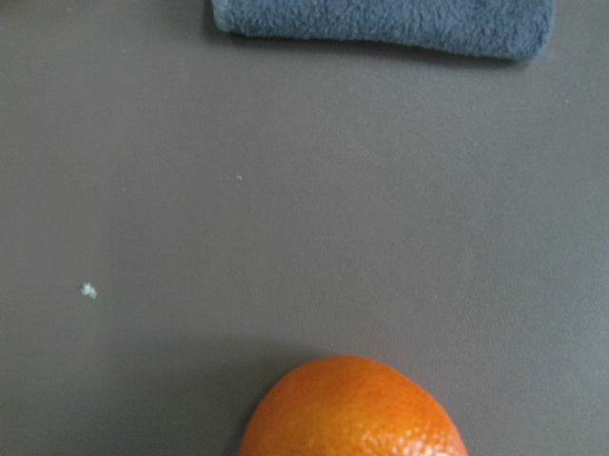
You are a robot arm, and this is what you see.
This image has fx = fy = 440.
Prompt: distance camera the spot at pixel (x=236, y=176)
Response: 16.8 centimeters.

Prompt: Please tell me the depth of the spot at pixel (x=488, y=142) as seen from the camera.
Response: 16.9 centimeters.

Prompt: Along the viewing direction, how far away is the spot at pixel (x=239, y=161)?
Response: 16.8 centimeters.

